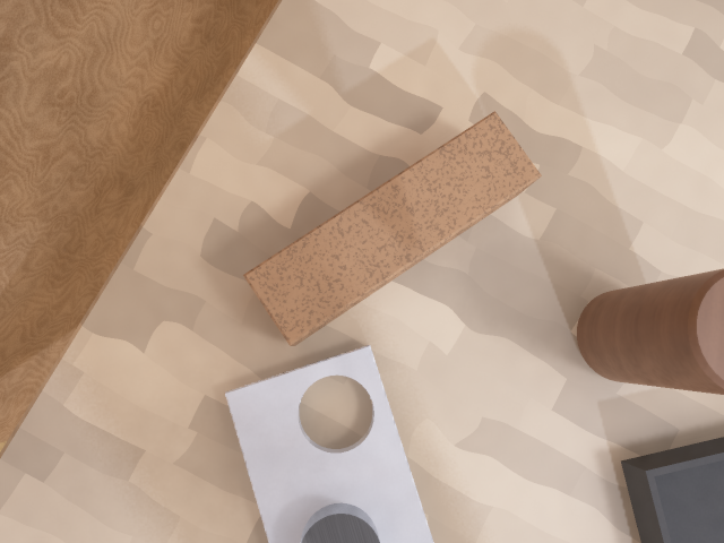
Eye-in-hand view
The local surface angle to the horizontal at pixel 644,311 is 90°.
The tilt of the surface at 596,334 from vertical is 0°.
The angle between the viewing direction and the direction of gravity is 8°.
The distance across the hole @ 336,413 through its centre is 0.027 m.
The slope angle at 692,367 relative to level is 90°.
